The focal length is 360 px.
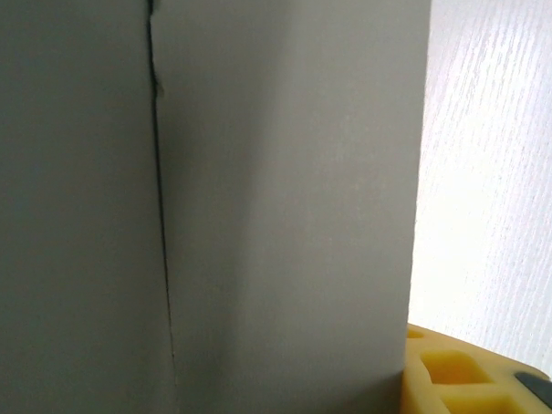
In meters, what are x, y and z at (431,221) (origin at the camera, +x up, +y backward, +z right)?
(-0.006, -0.161, 0.070)

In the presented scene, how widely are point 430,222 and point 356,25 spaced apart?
0.420 feet

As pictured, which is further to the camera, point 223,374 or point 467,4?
point 467,4

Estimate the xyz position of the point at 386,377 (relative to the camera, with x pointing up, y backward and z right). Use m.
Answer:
(-0.030, -0.062, 0.019)

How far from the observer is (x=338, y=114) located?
0.055 metres

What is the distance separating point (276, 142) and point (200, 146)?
0.038 feet

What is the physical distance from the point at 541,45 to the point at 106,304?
0.186 metres

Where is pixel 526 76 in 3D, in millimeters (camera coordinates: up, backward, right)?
(56, -150, 107)

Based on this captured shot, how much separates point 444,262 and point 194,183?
14.3 cm

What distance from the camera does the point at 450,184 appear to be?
0.158m

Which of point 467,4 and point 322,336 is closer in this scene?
point 322,336

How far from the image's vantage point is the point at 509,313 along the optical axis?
16.6 centimetres

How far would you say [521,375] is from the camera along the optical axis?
62 millimetres

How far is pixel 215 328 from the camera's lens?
6.0 cm

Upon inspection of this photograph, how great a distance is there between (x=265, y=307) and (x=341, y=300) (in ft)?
0.043

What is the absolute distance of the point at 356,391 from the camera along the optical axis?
2.47 inches

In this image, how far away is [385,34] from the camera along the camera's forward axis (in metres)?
0.052

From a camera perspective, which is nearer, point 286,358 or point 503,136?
point 286,358

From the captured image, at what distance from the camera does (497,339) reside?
169 millimetres

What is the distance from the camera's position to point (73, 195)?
0.051 m
